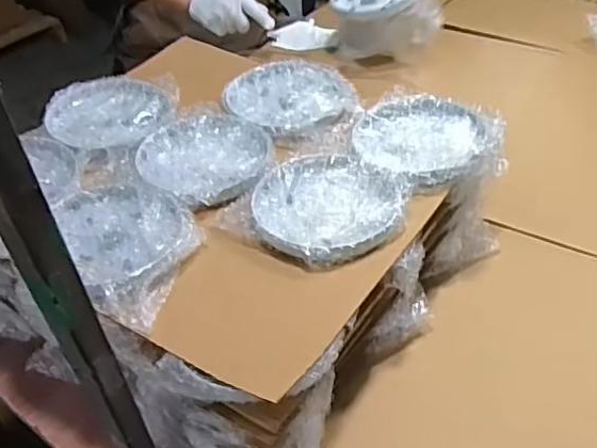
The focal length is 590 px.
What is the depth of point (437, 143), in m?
0.601
